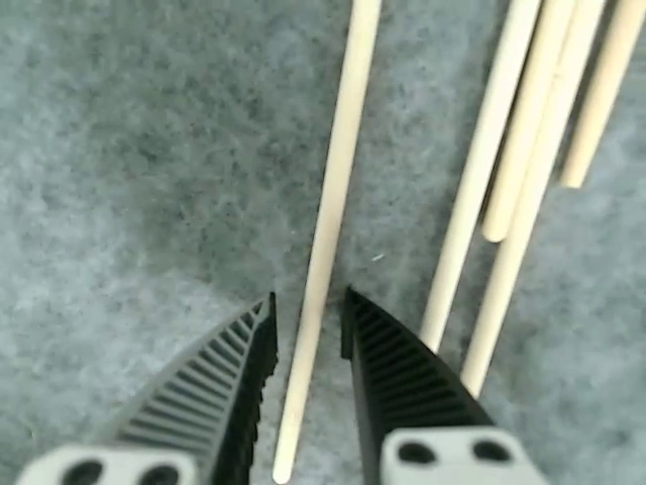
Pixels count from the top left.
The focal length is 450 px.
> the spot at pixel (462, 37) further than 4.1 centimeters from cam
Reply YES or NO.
YES
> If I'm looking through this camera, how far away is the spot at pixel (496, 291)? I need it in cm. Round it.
Roughly 12 centimeters from the viewpoint.
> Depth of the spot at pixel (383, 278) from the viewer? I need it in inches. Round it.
Depth: 5 inches.
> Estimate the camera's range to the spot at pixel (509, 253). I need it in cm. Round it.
Roughly 11 centimeters.
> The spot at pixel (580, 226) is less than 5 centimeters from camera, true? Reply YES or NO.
NO
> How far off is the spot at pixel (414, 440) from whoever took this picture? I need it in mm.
The camera is 74 millimeters from the spot at pixel (414, 440).
